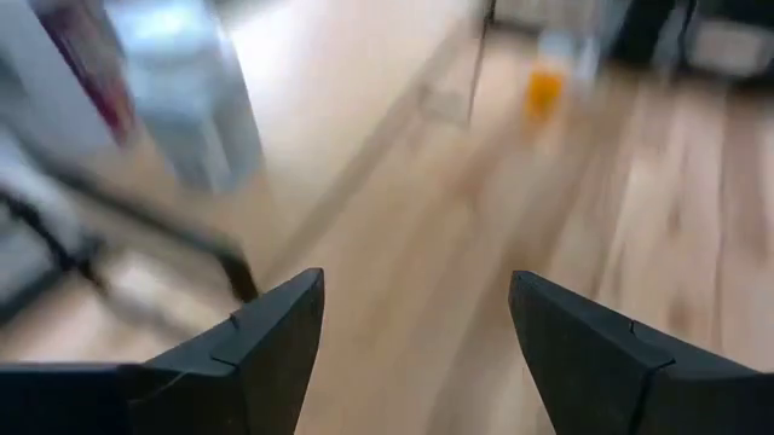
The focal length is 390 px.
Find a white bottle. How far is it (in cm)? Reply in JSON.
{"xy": [184, 73], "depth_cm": 20.4}
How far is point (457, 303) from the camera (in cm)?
35.7
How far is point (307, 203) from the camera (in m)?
0.230
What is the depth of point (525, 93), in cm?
57.6
